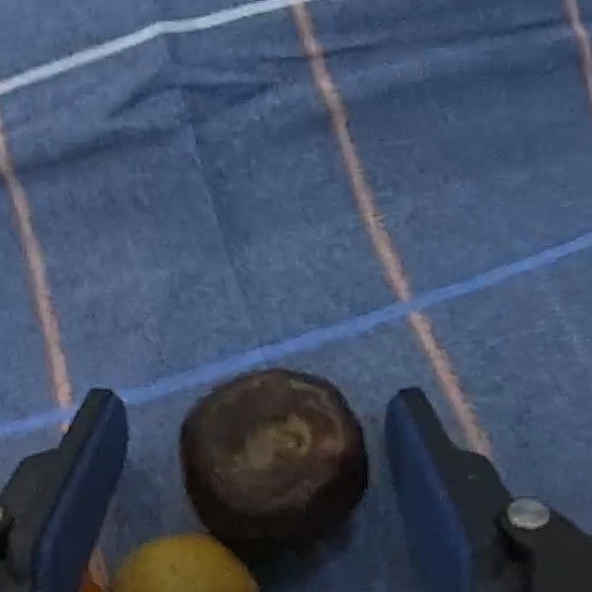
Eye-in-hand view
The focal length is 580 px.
Would the dark brown round fruit at [274, 451] make it through a 2 cm-wide passage? Reply YES or NO.
NO.

Which is nearer in depth, the dark brown round fruit at [274, 451] or the blue checked cloth?
The dark brown round fruit.

